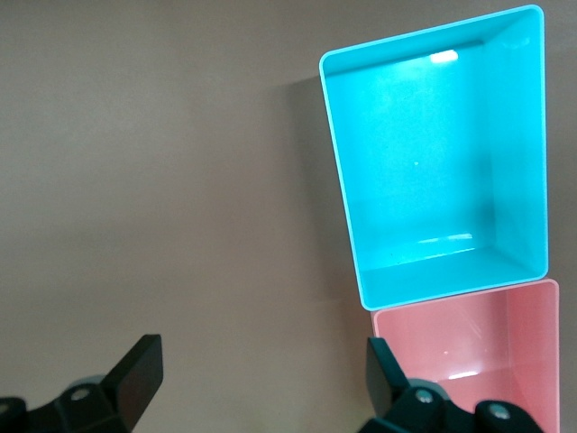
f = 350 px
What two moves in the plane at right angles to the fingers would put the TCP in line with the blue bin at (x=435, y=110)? Go 220 mm right and 173 mm up.
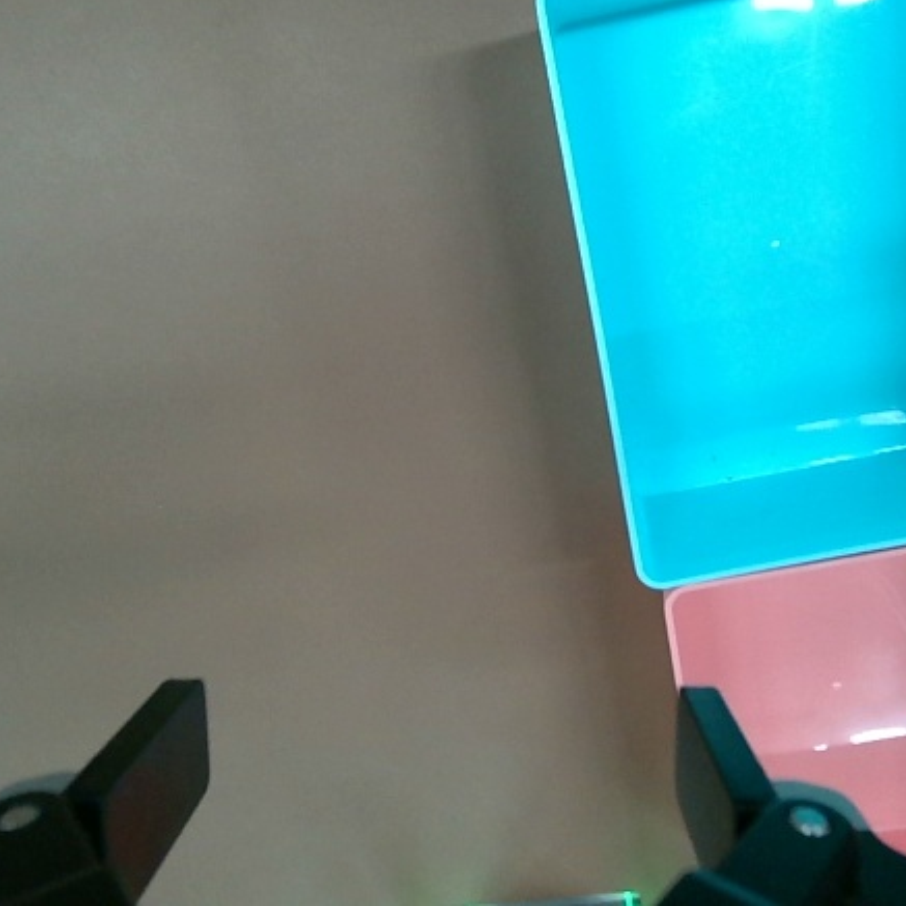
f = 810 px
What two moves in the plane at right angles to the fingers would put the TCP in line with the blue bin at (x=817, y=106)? Go 199 mm right and 202 mm up.
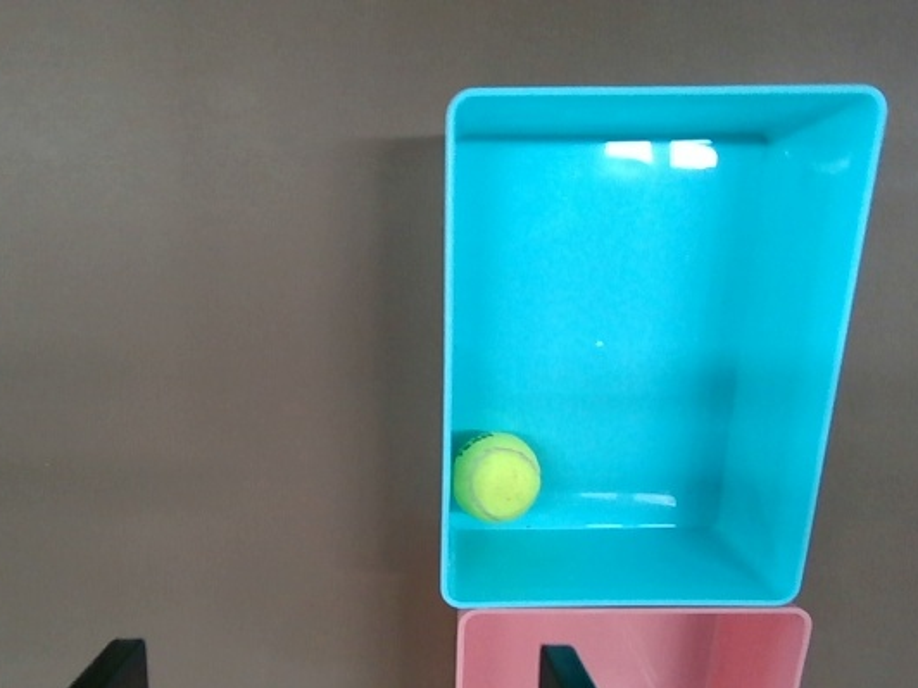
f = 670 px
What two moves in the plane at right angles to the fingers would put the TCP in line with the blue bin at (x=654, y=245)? Go 205 mm right and 146 mm up.
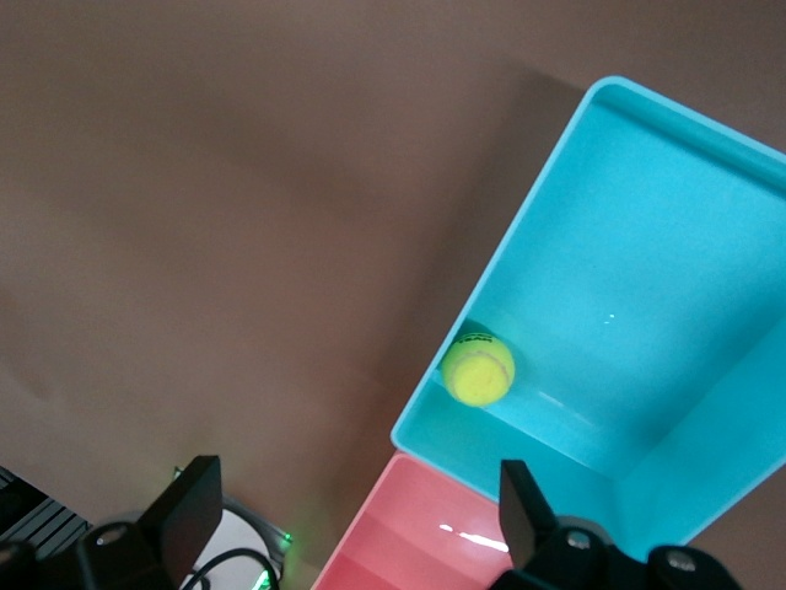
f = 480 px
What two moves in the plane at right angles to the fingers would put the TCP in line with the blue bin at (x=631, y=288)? Go 215 mm right and 39 mm up.
